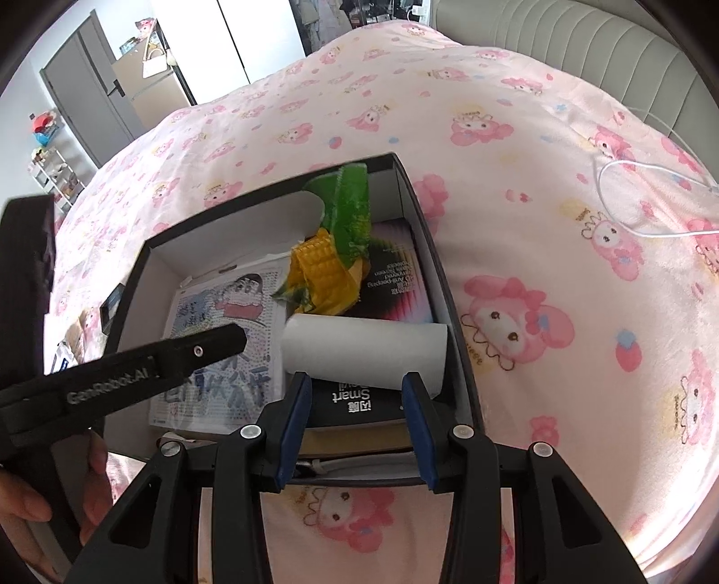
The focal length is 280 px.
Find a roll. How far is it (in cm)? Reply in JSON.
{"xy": [358, 351], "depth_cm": 16.4}
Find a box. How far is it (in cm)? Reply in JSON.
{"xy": [268, 219], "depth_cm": 25.9}
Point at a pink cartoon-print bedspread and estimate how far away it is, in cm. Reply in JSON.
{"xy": [590, 325], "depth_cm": 14.8}
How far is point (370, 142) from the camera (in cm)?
35.9
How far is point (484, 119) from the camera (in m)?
0.282
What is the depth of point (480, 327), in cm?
19.3
